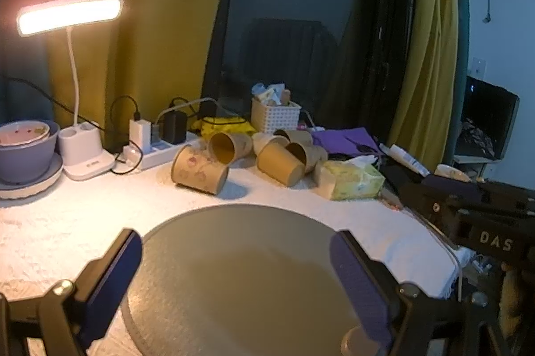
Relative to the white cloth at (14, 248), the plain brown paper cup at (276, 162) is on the right in the image.
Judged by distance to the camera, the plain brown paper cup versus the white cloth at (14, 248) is farther.
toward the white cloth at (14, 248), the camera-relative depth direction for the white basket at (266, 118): closer
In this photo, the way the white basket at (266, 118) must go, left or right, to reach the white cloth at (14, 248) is left.
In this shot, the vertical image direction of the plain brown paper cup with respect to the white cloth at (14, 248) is up.
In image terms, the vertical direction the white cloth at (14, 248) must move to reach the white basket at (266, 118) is up.
